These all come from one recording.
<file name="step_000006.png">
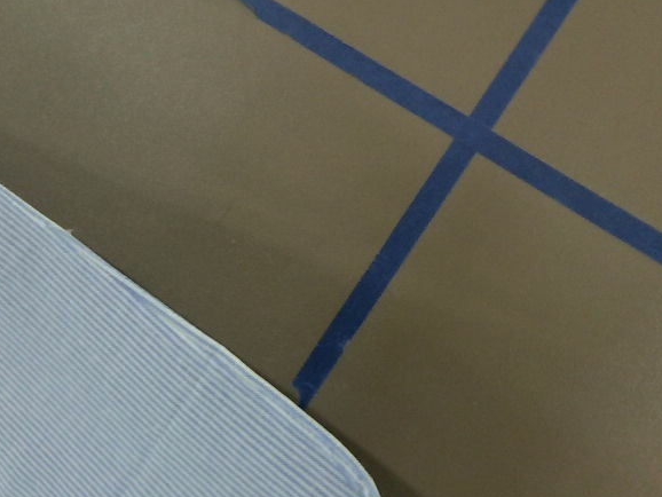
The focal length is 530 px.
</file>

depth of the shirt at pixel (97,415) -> approx. 20.3 cm
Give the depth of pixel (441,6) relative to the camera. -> approx. 21.3 cm
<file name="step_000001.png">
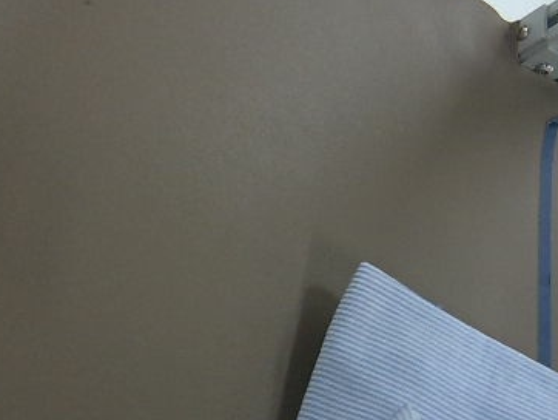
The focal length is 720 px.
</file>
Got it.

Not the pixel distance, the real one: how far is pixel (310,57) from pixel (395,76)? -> approx. 5.5 cm
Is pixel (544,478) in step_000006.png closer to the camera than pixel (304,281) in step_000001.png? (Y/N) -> Y
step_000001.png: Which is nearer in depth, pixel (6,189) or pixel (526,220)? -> pixel (6,189)
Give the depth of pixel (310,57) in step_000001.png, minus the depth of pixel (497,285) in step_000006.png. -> 18.2 cm
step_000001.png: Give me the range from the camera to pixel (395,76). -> approx. 40.6 cm
